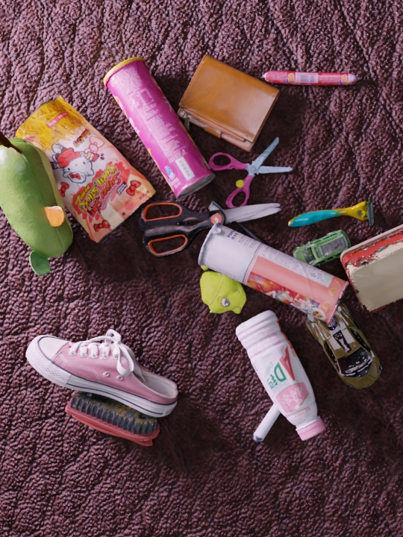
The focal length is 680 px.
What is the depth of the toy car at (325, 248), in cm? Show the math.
Edges: (295, 258), (348, 235)
Actual size parallel to the image plane ≈ 8.8 cm
Size in pixels = √((348 − 295)² + (258 − 235)²) = 58 px
Distance from the camera = focal length × actual size ÷ size in pixels = 680 × 8.8 ÷ 58 = 103.2 cm
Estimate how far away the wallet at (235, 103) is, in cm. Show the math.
Edges: (188, 84), (264, 123)
Actual size parallel to the image plane ≈ 13.2 cm
Size in pixels = √((264 − 188)² + (123 − 84)²) = 85 px
Distance from the camera = focal length × actual size ÷ size in pixels = 680 × 13.2 ÷ 85 = 105.6 cm
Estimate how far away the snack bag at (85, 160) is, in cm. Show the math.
Edges: (34, 112), (126, 219)
Actual size parallel to the image plane ≈ 21.9 cm
Size in pixels = √((126 − 34)² + (219 − 112)²) = 141 px
Distance from the camera = focal length × actual size ÷ size in pixels = 680 × 21.9 ÷ 141 = 105.6 cm
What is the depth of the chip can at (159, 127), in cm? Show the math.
Edges: (118, 63), (199, 190)
Actual size parallel to the image plane ≈ 22.9 cm
Size in pixels = √((199 − 118)² + (190 − 63)²) = 151 px
Distance from the camera = focal length × actual size ÷ size in pixels = 680 × 22.9 ÷ 151 = 103.1 cm
